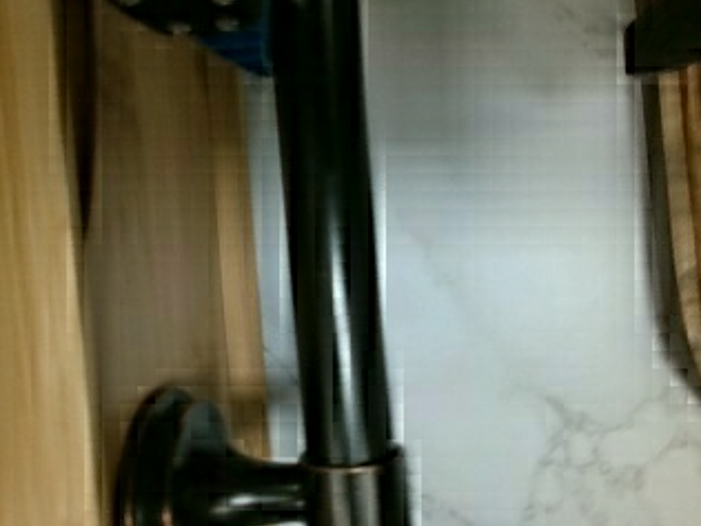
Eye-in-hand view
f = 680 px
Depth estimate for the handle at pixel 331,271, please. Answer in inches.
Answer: 6.1 inches
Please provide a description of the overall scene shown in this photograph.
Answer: The photograph is a blurry close-up of a dark, glossy metal bar joined to a rounded mount, with light wood to its left. Behind the bar is a pale surface with grey, marble-like veining. A wooden item with a rounded edge is partly visible at the right, and a dark blue object enters from the top.
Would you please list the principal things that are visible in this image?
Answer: The image shows a dark metal bar with a rounded mount, light wooden panels, a pale veined surface, a dark blue object, and part of a wooden item with a rounded edge.
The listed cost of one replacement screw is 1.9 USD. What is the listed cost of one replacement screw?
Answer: The listed cost of one replacement screw is 1.9 USD.
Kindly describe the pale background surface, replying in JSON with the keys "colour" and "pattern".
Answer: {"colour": "pale grey-white", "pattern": "marble-like veining"}
